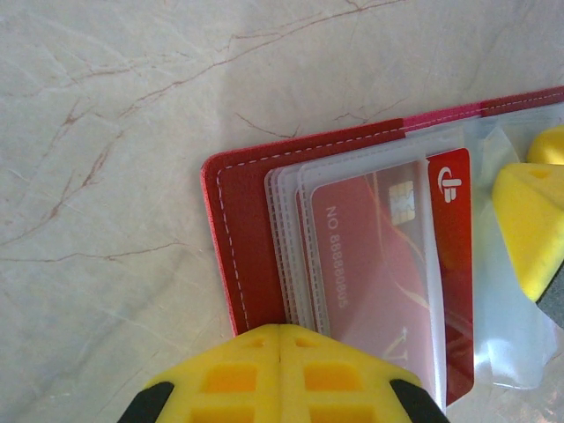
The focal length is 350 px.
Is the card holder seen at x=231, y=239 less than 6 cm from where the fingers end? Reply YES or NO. YES
